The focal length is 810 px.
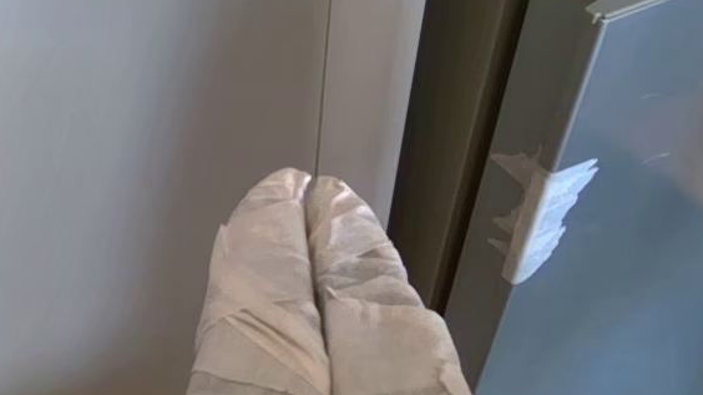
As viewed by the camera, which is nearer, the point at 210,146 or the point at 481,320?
the point at 210,146

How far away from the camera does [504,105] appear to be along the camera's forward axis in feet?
1.660

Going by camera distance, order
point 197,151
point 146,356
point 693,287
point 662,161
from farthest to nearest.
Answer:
point 693,287 → point 662,161 → point 146,356 → point 197,151

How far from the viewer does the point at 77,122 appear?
0.361 meters

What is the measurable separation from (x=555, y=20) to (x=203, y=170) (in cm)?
20.1

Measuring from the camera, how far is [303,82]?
44.1 centimetres

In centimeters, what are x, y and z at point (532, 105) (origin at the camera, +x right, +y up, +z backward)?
(9.9, 5.1, -48.2)

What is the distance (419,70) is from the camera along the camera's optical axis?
0.532 m

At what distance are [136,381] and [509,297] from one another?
251 mm

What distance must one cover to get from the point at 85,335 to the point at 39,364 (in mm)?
31

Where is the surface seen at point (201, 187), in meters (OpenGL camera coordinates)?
(-0.083, 0.006, -0.437)

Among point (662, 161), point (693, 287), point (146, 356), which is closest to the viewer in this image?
point (146, 356)

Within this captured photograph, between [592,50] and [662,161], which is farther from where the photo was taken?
[662,161]

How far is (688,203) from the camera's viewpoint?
2.121 feet

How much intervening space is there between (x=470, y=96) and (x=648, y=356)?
1.488ft

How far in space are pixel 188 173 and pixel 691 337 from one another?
659 millimetres

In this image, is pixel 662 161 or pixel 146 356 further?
pixel 662 161

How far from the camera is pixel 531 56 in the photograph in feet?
1.560

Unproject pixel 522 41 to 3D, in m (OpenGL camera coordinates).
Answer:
(0.093, 0.086, -0.478)

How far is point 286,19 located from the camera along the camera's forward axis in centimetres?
40.6

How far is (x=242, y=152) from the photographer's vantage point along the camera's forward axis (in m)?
0.442

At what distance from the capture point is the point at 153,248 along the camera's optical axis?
1.446 feet

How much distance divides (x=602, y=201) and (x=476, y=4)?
15.7cm
